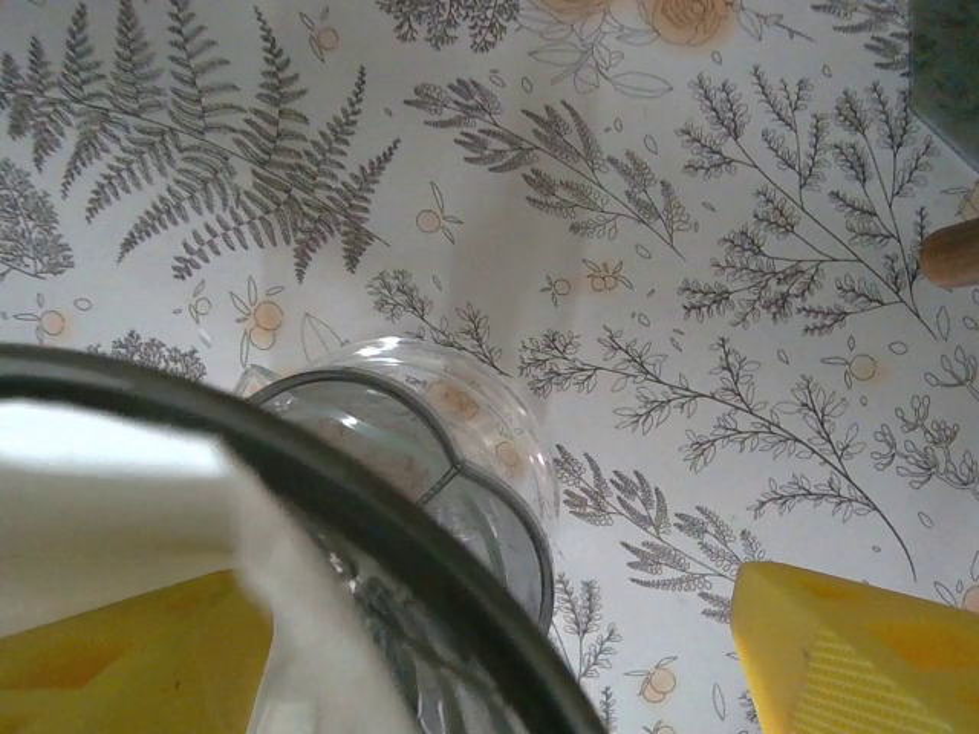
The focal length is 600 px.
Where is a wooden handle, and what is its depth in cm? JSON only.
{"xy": [950, 251], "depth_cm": 17.6}
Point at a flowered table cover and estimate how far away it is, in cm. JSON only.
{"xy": [661, 207], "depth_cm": 20.7}
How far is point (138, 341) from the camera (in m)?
0.217
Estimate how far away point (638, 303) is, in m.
0.209
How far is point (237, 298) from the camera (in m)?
0.215
